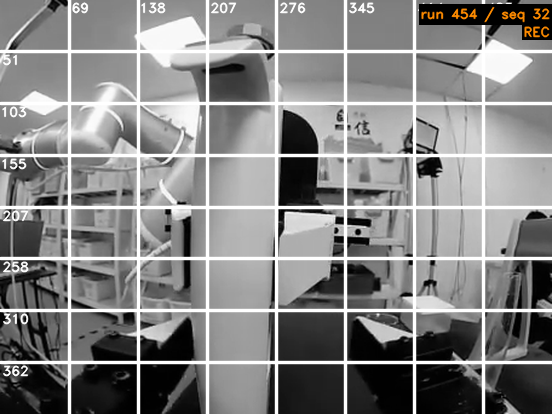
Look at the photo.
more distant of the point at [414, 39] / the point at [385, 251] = The point at [385, 251]
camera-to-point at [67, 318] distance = 1.78 m
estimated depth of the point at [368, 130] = 2.42 m
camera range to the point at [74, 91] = 2.26 m
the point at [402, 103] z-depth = 2.40 m
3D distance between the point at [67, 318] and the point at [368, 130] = 3.69 m
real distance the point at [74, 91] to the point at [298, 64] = 2.78 m
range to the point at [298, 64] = 2.29 m
